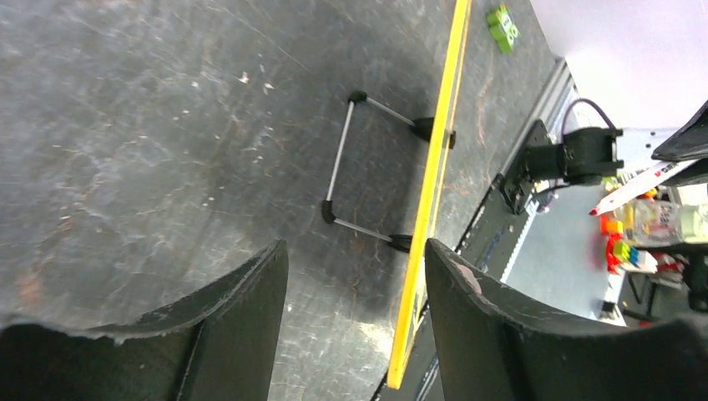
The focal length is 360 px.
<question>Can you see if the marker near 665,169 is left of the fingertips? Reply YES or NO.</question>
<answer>NO</answer>
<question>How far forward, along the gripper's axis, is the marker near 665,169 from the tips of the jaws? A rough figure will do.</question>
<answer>6 centimetres in the pointing direction.</answer>
